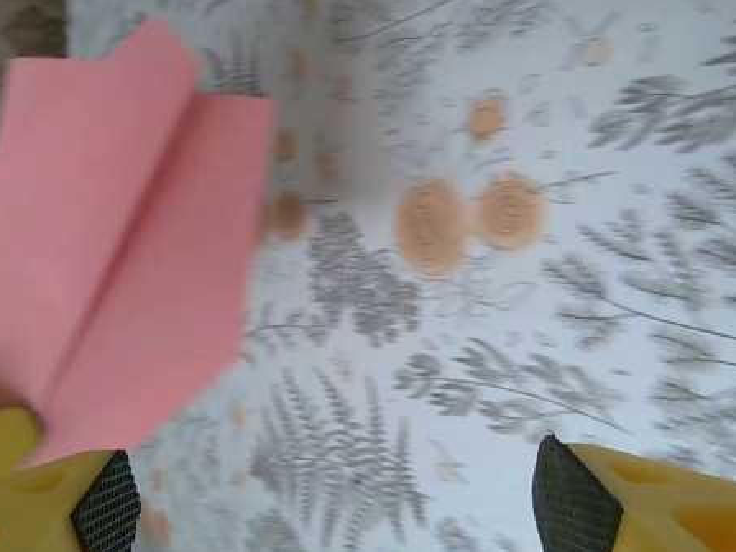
Between the point at (503, 427) and the point at (653, 114), the more distant from the lens is the point at (503, 427).
Between the point at (81, 74) and the point at (314, 372), the more distant from the lens is the point at (314, 372).
Between the point at (488, 285) and the point at (625, 234), the more distant from the lens is the point at (488, 285).
